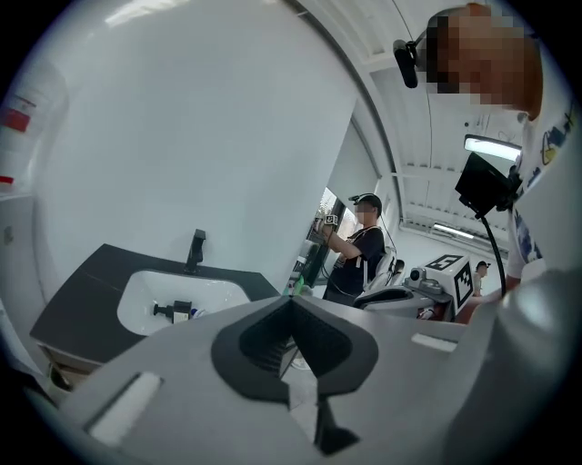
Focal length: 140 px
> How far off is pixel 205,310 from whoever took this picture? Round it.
around 18 in
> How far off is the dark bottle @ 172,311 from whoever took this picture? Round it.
around 14 in
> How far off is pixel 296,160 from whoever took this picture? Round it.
around 30 in
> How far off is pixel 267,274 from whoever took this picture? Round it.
around 34 in
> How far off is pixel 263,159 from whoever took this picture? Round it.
around 25 in
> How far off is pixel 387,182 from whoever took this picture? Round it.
around 80 in
